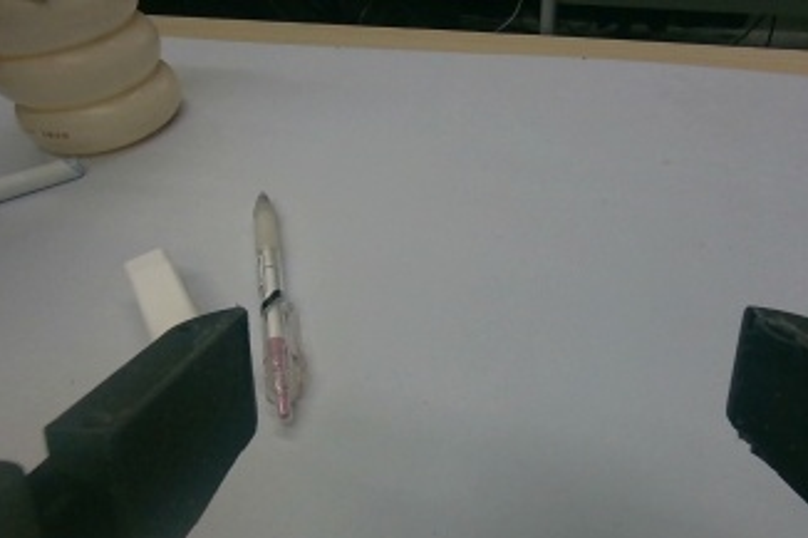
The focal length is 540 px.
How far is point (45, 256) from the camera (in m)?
0.283
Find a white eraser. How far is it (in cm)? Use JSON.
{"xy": [164, 303], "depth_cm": 22.5}
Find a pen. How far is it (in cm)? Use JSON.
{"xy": [281, 358], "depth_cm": 21.5}
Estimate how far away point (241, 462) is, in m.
0.191
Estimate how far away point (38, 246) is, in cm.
28.9
